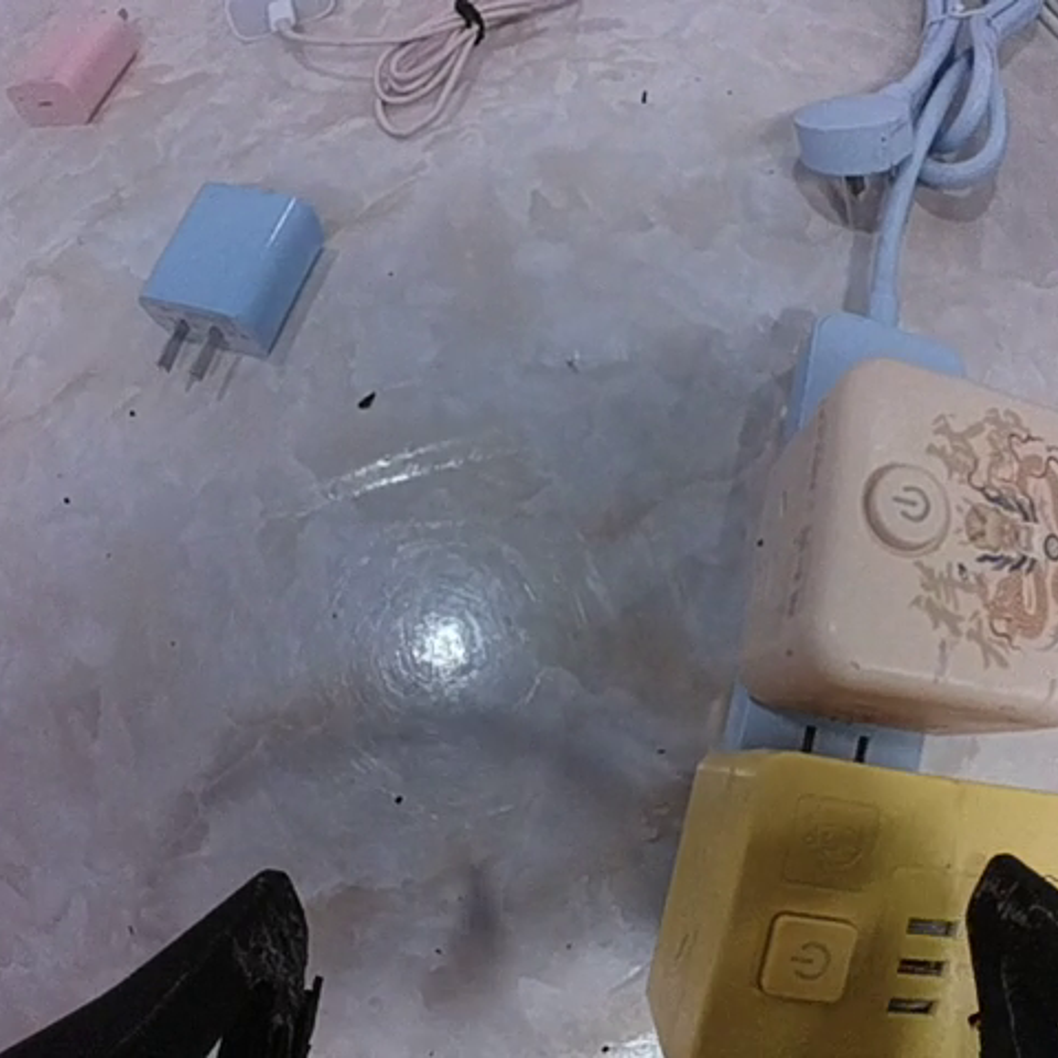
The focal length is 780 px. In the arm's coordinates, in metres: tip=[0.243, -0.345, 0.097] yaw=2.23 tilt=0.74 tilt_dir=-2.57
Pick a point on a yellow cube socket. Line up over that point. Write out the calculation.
Yellow cube socket: at (812, 937)
Going straight down, the gripper lands at: (604, 840)
Error right in the picture ≈ 0.026 m
Error up in the picture ≈ -0.006 m
Picture right, in the arm's axes = (cos(yaw), sin(yaw)) = (cos(2.23), sin(2.23)) = (-0.612, 0.790)
Picture up, in the arm's axes = (-sin(yaw), cos(yaw)) = (-0.790, -0.612)
Move = error right * picture right + error up * picture up = 0.026 * (-0.612, 0.790) + (-0.006) * (-0.790, -0.612) = (-0.011, 0.024) m
New position = tip + move = (0.243, -0.345) + (-0.011, 0.024) = (0.232, -0.321) m
Distance to move = sqrt((-0.011)^2 + 0.024^2) = 0.026 m
Lined up to begin with (within 0.02 m)? 0.026 >= 0.02, so no
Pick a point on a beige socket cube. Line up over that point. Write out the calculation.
Beige socket cube: at (929, 583)
Going straight down, the gripper lands at: (604, 840)
Error right in the picture ≈ 0.048 m
Error up in the picture ≈ 0.045 m
Picture right, in the arm's axes = (cos(yaw), sin(yaw)) = (cos(2.23), sin(2.23)) = (-0.612, 0.790)
Picture up, in the arm's axes = (-sin(yaw), cos(yaw)) = (-0.790, -0.612)
Move = error right * picture right + error up * picture up = 0.048 * (-0.612, 0.790) + 0.045 * (-0.790, -0.612) = (-0.065, 0.010) m
New position = tip + move = (0.243, -0.345) + (-0.065, 0.010) = (0.178, -0.335) m
Distance to move = sqrt((-0.065)^2 + 0.010^2) = 0.066 m
Lined up to begin with (within 0.02 m)? 0.066 >= 0.02, so no
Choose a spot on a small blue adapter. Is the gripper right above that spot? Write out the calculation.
Small blue adapter: at (234, 265)
Going straight down, the gripper lands at: (604, 840)
Error right in the picture ≈ -0.101 m
Error up in the picture ≈ 0.148 m
Picture right, in the arm's axes = (cos(yaw), sin(yaw)) = (cos(2.23), sin(2.23)) = (-0.612, 0.790)
Picture up, in the arm's axes = (-sin(yaw), cos(yaw)) = (-0.790, -0.612)
Move = error right * picture right + error up * picture up = -0.101 * (-0.612, 0.790) + 0.148 * (-0.790, -0.612) = (-0.055, -0.170) m
New position = tip + move = (0.243, -0.345) + (-0.055, -0.170) = (0.188, -0.515) m
Distance to move = sqrt((-0.055)^2 + (-0.170)^2) = 0.179 m
Lined up (within 0.02 m)? 0.179 >= 0.02, so no
